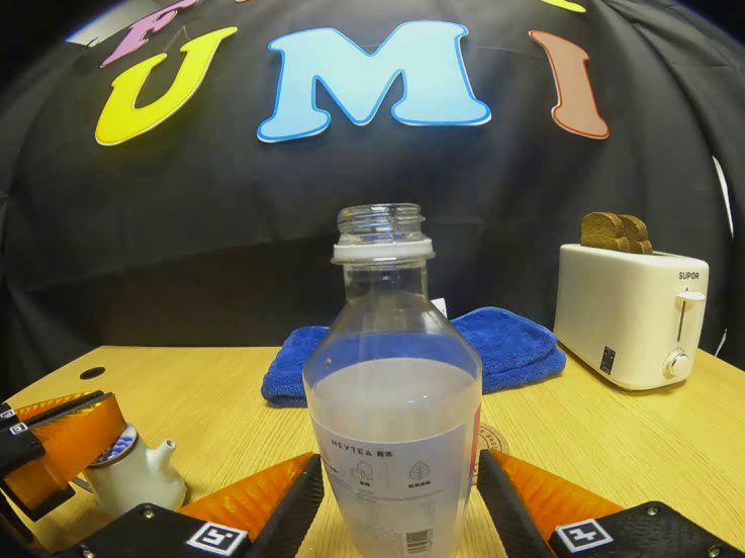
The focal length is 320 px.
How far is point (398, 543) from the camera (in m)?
0.102
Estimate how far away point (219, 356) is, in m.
0.453
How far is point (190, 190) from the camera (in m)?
0.383
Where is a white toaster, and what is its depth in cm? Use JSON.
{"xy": [632, 294], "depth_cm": 26.0}
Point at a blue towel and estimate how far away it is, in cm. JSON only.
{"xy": [515, 345], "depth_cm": 36.4}
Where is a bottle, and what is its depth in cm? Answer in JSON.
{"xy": [393, 365], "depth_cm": 8.8}
